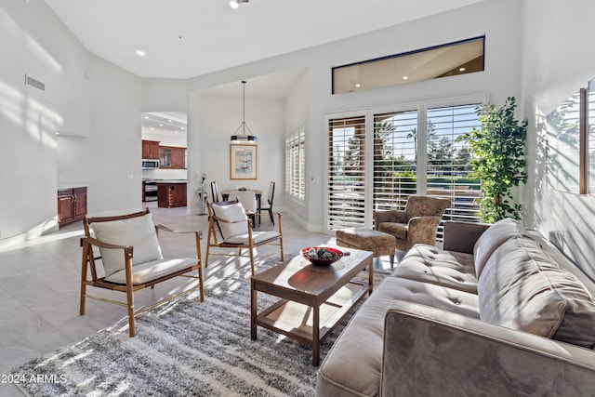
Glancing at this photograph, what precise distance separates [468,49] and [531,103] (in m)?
1.51

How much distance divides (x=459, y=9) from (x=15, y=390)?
623 cm

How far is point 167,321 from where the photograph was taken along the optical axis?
2367 mm

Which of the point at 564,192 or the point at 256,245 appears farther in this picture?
the point at 256,245

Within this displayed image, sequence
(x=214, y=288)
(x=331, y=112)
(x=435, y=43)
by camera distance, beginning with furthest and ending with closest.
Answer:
(x=331, y=112), (x=435, y=43), (x=214, y=288)

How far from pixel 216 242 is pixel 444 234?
8.71ft

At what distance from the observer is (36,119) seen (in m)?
5.29

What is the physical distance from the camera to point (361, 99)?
5289 mm

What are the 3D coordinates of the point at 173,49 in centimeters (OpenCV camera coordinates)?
(-268, -321, 643)

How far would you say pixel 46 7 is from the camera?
212 inches

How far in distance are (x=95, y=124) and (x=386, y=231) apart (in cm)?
736

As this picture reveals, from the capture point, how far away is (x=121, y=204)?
8039 millimetres

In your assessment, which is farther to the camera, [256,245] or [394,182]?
[394,182]

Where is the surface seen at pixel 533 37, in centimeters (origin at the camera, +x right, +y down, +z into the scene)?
(268, -183, 339)

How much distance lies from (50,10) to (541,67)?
25.4 feet

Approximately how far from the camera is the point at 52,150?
5797 mm

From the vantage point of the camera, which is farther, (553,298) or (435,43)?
(435,43)

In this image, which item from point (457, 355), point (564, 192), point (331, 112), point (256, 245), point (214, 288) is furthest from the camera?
point (331, 112)

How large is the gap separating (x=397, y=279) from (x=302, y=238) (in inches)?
133

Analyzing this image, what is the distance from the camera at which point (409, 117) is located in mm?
4824

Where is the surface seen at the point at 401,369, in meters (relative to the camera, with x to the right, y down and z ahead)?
(0.35, 0.58, 1.01)

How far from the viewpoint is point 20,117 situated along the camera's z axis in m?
4.91

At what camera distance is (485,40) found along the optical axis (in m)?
4.29
